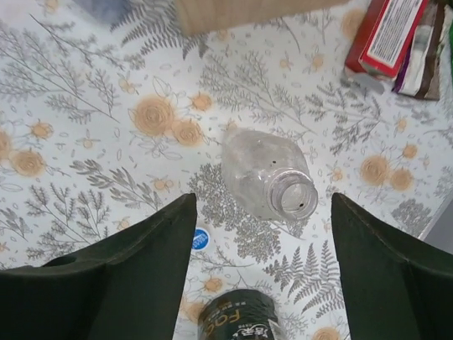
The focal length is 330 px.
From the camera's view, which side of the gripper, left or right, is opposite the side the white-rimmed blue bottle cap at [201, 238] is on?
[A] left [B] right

B

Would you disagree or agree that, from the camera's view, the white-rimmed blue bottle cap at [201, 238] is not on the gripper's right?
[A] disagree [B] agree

B

